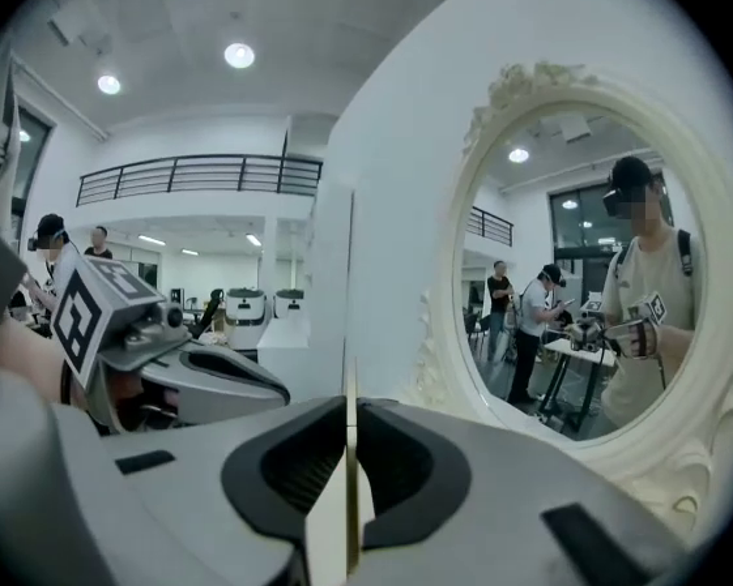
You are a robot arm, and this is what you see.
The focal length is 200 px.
Pixel (268, 384) lies at roughly 0.4 ft from the camera.
In the depth comparison of pixel (242, 178) and pixel (442, 290), the closer one is pixel (442, 290).
distance from pixel (442, 290) to pixel (268, 384) is roughly 1.4 ft
